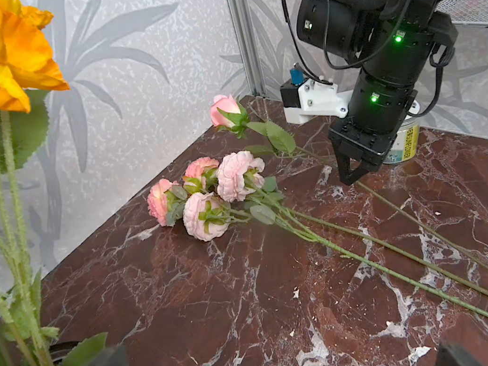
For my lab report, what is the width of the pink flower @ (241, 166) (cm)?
6.6 cm
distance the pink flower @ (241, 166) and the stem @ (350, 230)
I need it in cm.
18.9 cm
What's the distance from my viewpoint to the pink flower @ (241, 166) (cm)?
47.2 cm
